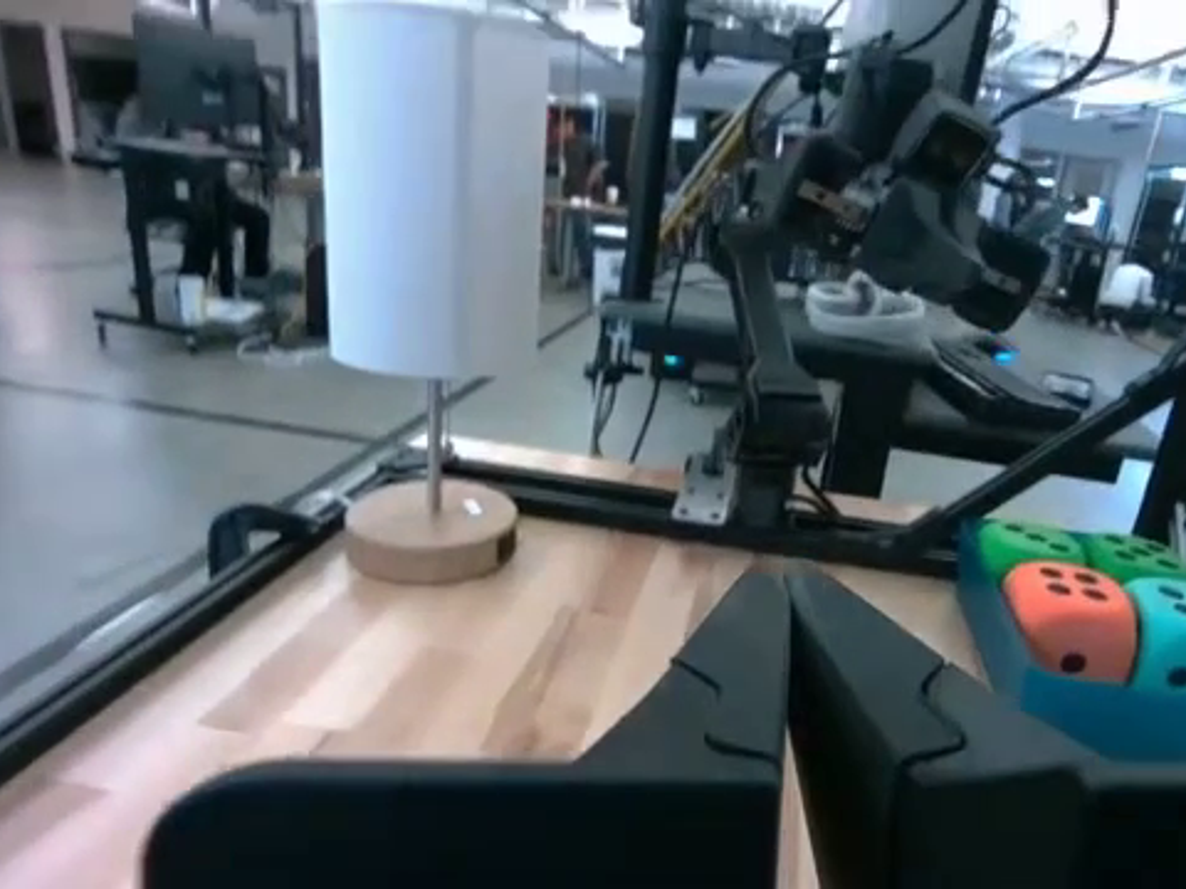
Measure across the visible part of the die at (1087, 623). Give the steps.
Actual span ≈ 8.0 cm
Edges: (1012, 612), (1134, 630)
Span in pixels = √((1134 - 1012)² + (630 - 612)²) = 123 px
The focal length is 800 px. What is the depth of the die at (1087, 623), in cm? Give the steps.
Distance from the camera = focal length × actual span / span in pixels = 800 × 8.0 / 123 = 52.0 cm
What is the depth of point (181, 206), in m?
3.988
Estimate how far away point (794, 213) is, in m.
0.483
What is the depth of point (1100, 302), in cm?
496.1
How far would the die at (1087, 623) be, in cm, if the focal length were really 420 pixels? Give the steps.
Distance from the camera = focal length × actual span / span in pixels = 420 × 8.0 / 123 = 27.3 cm
